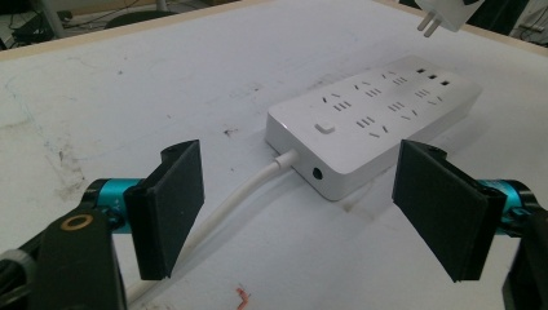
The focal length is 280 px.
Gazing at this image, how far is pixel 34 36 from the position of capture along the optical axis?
1623mm

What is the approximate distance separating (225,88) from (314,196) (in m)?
0.159

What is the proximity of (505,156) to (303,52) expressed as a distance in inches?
9.91

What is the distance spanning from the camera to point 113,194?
0.076 metres

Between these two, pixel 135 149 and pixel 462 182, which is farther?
pixel 135 149

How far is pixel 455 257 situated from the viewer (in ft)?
0.247

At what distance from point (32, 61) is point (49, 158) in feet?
0.572

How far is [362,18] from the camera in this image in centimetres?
49.1

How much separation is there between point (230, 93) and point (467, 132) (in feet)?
0.784

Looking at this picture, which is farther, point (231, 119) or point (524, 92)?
point (524, 92)

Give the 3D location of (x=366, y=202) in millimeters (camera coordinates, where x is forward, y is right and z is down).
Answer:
(203, 67, 34)

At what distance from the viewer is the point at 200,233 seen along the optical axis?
0.172 m

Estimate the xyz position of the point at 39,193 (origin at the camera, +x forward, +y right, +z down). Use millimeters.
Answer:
(186, -157, 25)

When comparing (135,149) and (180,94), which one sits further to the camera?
(180,94)

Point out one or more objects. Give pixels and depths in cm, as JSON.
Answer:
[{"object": "white power strip", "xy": [375, 122], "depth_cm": 22.4}]

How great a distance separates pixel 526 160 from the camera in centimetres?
25.1

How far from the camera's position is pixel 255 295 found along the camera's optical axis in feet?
0.496

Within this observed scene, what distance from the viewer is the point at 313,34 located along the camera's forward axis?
16.62 inches
